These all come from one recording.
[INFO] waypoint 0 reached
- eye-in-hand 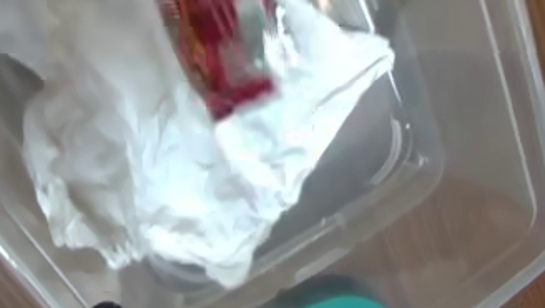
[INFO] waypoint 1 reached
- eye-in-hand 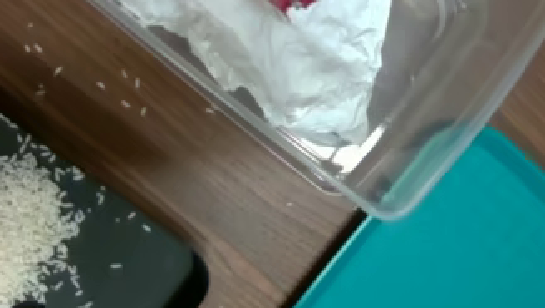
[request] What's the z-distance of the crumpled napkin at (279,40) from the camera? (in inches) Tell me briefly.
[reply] Its depth is about 14.2 in.
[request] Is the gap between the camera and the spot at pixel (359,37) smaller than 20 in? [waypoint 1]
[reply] Yes
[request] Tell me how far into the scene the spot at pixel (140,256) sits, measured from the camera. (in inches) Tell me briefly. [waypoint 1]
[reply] About 15.1 in from the camera.
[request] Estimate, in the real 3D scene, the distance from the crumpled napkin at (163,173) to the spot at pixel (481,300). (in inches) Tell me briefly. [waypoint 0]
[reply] Best guess: 5.9 in.
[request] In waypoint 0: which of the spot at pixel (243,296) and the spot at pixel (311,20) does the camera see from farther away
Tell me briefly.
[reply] That would be the spot at pixel (243,296).
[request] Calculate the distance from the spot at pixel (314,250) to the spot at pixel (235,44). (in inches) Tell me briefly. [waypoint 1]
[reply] Approximately 6.4 in.
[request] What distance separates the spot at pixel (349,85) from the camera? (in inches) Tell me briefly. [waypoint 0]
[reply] About 10.8 in from the camera.
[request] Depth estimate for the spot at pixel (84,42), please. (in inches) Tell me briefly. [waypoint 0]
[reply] Maybe 8.8 in.
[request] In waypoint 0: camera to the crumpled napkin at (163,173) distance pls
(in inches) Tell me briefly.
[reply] About 9.8 in.
